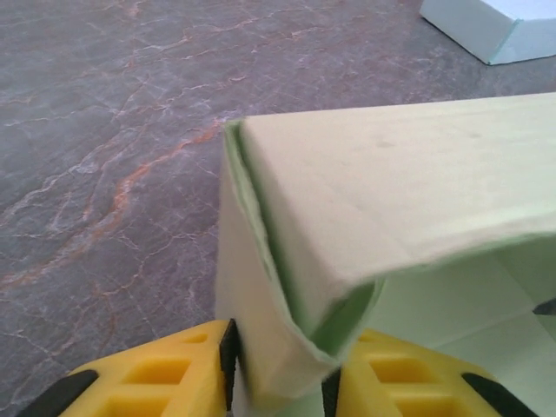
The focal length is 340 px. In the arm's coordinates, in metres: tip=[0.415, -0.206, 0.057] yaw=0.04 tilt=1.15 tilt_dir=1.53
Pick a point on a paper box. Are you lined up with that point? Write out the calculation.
Paper box: pixel (398, 221)
Where the gripper would land, going straight down: (278, 335)
Error right in the image ≈ 0.013 m
Error up in the image ≈ 0.003 m
Image right, in the arm's axes = (cos(yaw), sin(yaw)) = (cos(0.04), sin(0.04)) = (0.999, 0.040)
Image up, in the arm's axes = (-sin(yaw), cos(yaw)) = (-0.040, 0.999)
Move = error right × image right + error up × image up = 0.013 × (0.999, 0.040) + 0.003 × (-0.040, 0.999) = (0.013, 0.004) m
Goal = tip + move = (0.415, -0.206) + (0.013, 0.004) = (0.428, -0.202) m
Length of the move = √(0.013² + 0.004²) = 0.014 m
Lined up (within 0.02 m)? 0.014 < 0.02, so yes
